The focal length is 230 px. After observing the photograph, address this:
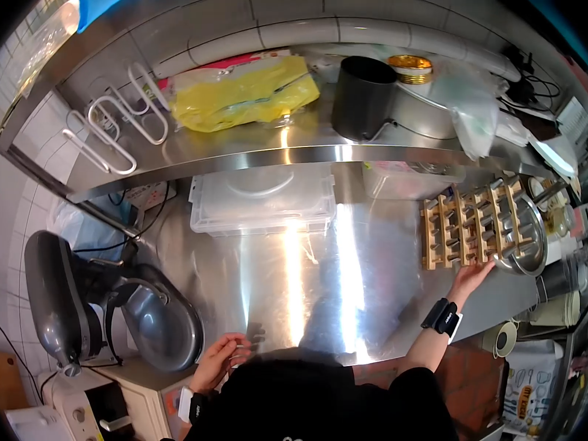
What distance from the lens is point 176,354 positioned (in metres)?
0.466

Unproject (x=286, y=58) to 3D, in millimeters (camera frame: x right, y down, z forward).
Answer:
(-12, -277, 315)

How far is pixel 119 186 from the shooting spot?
501 millimetres

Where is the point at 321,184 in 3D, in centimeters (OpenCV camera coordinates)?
(6.3, -8.5, 52.1)

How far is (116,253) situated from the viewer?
54.9cm

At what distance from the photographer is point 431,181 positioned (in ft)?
1.791

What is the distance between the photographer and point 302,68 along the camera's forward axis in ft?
1.025

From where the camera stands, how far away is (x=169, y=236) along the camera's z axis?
863mm

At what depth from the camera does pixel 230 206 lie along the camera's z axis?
0.563 m

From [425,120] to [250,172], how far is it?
0.428m

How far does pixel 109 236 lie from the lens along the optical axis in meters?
0.522

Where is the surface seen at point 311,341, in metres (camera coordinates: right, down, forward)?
(0.042, 0.294, 0.493)

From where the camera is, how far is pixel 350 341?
2193mm

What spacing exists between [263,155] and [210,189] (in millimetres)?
169
